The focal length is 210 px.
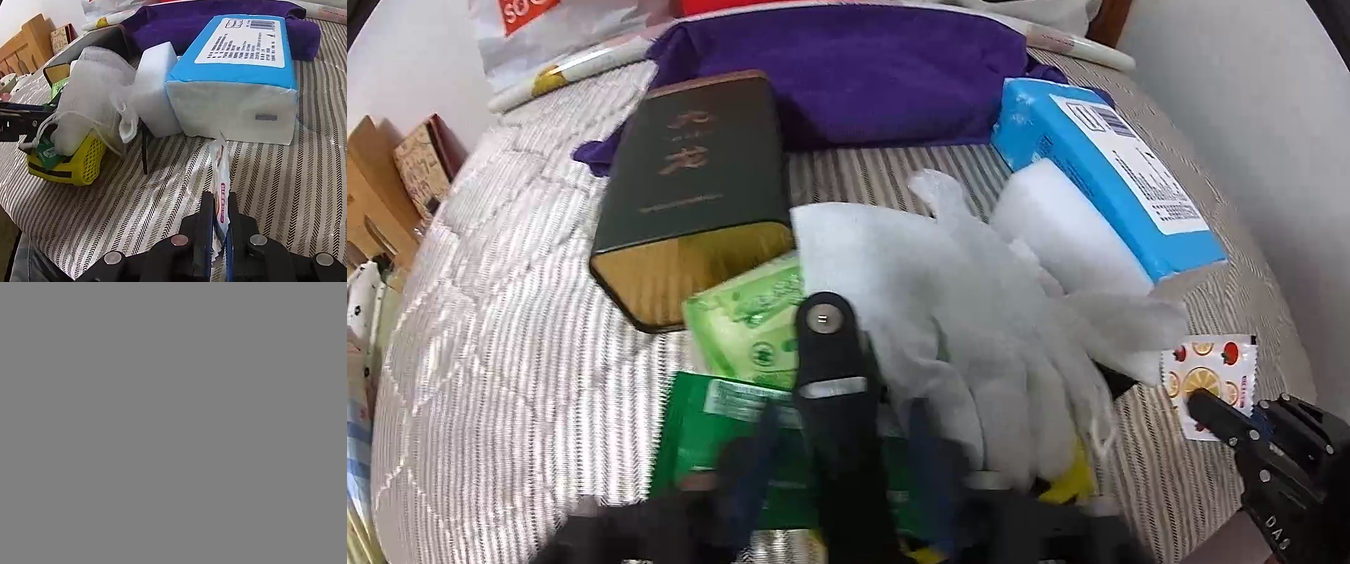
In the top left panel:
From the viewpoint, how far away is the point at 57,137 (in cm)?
16.1

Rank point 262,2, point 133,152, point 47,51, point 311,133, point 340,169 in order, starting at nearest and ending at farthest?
point 340,169
point 311,133
point 133,152
point 262,2
point 47,51

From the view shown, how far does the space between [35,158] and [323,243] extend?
249 millimetres

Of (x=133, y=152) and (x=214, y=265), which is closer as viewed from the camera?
(x=214, y=265)

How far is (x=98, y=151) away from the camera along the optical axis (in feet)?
0.547

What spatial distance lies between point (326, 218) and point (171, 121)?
0.137 meters

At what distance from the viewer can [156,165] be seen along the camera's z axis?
6.85 inches

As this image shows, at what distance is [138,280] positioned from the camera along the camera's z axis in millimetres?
68

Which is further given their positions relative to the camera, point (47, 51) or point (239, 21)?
point (47, 51)

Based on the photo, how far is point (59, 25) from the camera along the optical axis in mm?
853

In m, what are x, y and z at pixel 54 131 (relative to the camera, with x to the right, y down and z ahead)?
(-0.102, -0.008, 0.161)

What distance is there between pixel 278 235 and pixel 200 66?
12.4 cm

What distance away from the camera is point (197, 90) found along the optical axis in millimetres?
139

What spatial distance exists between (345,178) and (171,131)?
147mm

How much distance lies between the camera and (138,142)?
0.644 feet

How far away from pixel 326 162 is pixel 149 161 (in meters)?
0.143

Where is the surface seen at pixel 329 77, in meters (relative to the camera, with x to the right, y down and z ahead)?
(0.179, -0.078, 0.194)

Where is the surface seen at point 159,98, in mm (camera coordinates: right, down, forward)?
(-11, -31, 154)

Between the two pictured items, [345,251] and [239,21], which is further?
[239,21]

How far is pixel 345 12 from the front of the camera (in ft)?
0.902

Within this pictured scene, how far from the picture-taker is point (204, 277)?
6.4 cm

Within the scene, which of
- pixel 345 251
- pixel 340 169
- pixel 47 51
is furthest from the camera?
pixel 47 51

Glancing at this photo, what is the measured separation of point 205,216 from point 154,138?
0.111 meters
